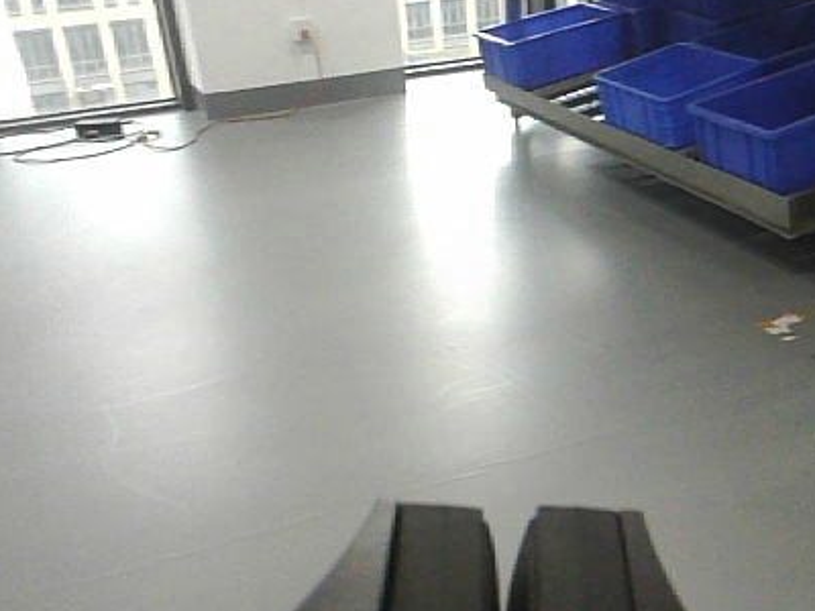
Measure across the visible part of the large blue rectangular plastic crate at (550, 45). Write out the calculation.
Physical size ≈ 48.7 cm
Edges: (486, 64), (626, 25)
Size in pixels = √((626 − 486)² + (64 − 25)²) = 145 px
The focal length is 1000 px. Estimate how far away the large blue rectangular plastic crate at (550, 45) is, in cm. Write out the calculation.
Distance = focal length × physical size ÷ size in pixels = 1000 × 48.7 ÷ 145 = 335.9 cm
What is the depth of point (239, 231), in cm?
290.2
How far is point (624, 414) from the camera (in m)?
1.878
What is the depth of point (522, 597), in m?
0.111
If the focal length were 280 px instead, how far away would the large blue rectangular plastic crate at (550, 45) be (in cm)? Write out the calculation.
Distance = focal length × physical size ÷ size in pixels = 280 × 48.7 ÷ 145 = 94.0 cm
